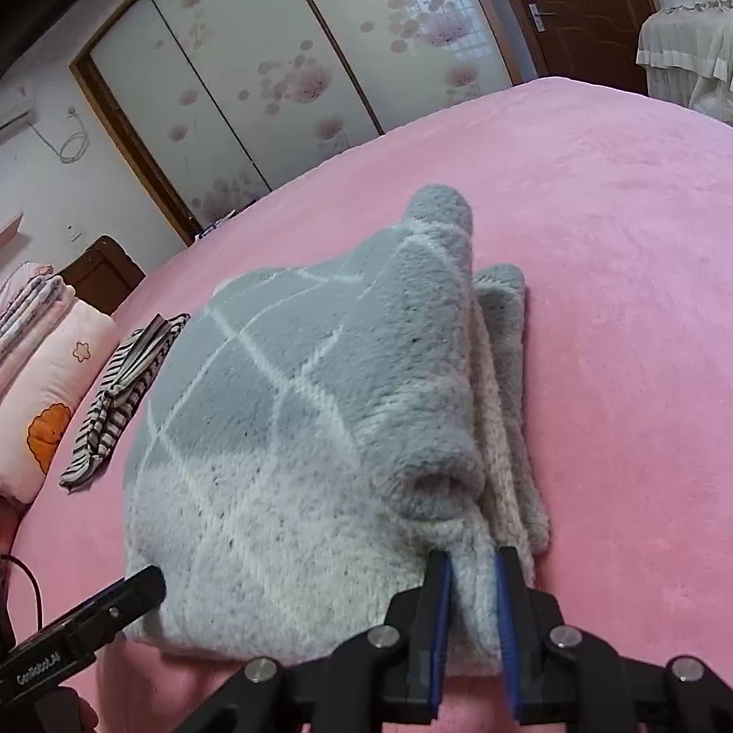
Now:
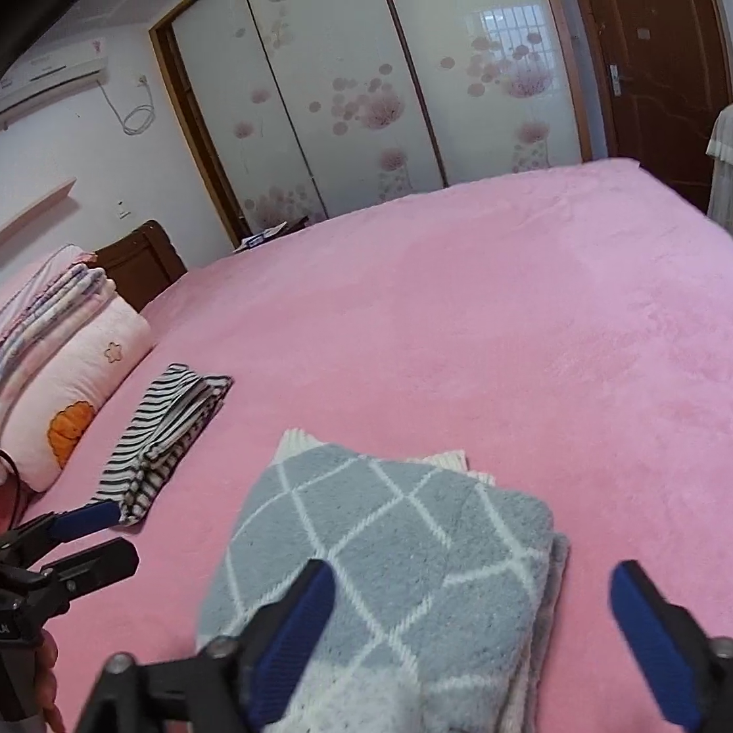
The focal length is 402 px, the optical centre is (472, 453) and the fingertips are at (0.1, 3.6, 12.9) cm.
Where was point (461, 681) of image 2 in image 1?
[399, 397]
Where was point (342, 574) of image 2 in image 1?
[248, 341]
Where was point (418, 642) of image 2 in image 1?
[332, 374]
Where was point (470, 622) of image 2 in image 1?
[381, 316]
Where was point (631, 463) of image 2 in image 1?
[581, 216]
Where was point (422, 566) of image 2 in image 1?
[335, 303]
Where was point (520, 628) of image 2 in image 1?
[449, 302]
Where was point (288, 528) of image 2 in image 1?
[204, 334]
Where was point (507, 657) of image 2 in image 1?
[449, 342]
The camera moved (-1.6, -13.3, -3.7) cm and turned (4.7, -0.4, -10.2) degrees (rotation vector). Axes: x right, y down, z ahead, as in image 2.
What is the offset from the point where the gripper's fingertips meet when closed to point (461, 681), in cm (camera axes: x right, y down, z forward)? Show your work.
Match in image 1: (399, 397)
Lens distortion: too large to triangulate
Depth by eye ≈ 17.4 cm
Right of the camera ≈ -0.5 cm
Down from the camera ≈ 11.1 cm
Offset = (right, down, depth) - fingertips = (-0.5, 11.1, 17.4) - (0.1, 3.6, 12.9) = (-0.6, 7.5, 4.5) cm
Between the fingers? no
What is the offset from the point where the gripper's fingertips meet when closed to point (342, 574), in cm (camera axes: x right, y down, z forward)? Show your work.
Match in image 1: (248, 341)
Lens distortion: too large to triangulate
Depth by eye ≈ 22.8 cm
Right of the camera ≈ -7.9 cm
Down from the camera ≈ 7.3 cm
Offset = (right, down, depth) - fingertips = (-7.9, 7.3, 22.8) - (0.1, 3.6, 12.9) = (-8.0, 3.7, 9.9) cm
Between the fingers? no
